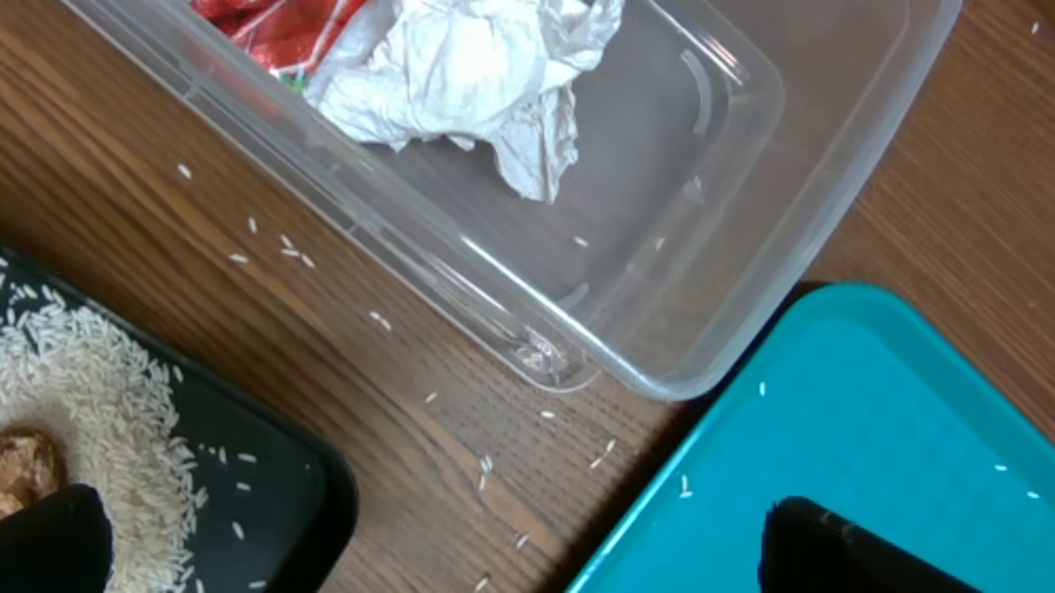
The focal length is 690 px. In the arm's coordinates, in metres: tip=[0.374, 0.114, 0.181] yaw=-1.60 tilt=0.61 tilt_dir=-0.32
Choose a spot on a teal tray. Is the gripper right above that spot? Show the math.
Teal tray: at (855, 421)
Going straight down, the gripper lands at: (344, 423)
Offset right in the picture ≈ 0.234 m
Offset up in the picture ≈ -0.001 m
Picture right, in the arm's axes = (cos(yaw), sin(yaw)) = (cos(-1.60), sin(-1.60)) = (-0.029, -1.000)
Picture up, in the arm's axes = (-sin(yaw), cos(yaw)) = (1.000, -0.029)
Move = offset right × picture right + offset up × picture up = 0.234 × (-0.029, -1.000) + (-0.001) × (1.000, -0.029) = (-0.008, -0.234) m
Goal = tip + move = (0.374, 0.114) + (-0.008, -0.234) = (0.366, -0.120) m
Distance to move = √((-0.008)² + (-0.234)²) = 0.234 m
Lined up (within 0.02 m)? 0.234 ≥ 0.02, so no
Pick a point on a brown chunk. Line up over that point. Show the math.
Brown chunk: at (7, 471)
Going straight down, the gripper lands at: (344, 423)
Offset right in the picture ≈ -0.119 m
Offset up in the picture ≈ -0.015 m
Picture right, in the arm's axes = (cos(yaw), sin(yaw)) = (cos(-1.60), sin(-1.60)) = (-0.029, -1.000)
Picture up, in the arm's axes = (-sin(yaw), cos(yaw)) = (1.000, -0.029)
Move = offset right × picture right + offset up × picture up = -0.119 × (-0.029, -1.000) + (-0.015) × (1.000, -0.029) = (-0.012, 0.119) m
Goal = tip + move = (0.374, 0.114) + (-0.012, 0.119) = (0.362, 0.233) m
Distance to move = √((-0.012)² + 0.119²) = 0.120 m
Lined up before the move (within 0.02 m)? 0.120 ≥ 0.02, so no
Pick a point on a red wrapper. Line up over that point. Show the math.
Red wrapper: at (283, 30)
Going straight down, the gripper lands at: (344, 423)
Offset right in the picture ≈ -0.028 m
Offset up in the picture ≈ 0.145 m
Picture right, in the arm's axes = (cos(yaw), sin(yaw)) = (cos(-1.60), sin(-1.60)) = (-0.029, -1.000)
Picture up, in the arm's axes = (-sin(yaw), cos(yaw)) = (1.000, -0.029)
Move = offset right × picture right + offset up × picture up = -0.028 × (-0.029, -1.000) + 0.145 × (1.000, -0.029) = (0.146, 0.024) m
Goal = tip + move = (0.374, 0.114) + (0.146, 0.024) = (0.520, 0.138) m
Distance to move = √(0.146² + 0.024²) = 0.148 m
Lined up before the move (within 0.02 m)? 0.148 ≥ 0.02, so no
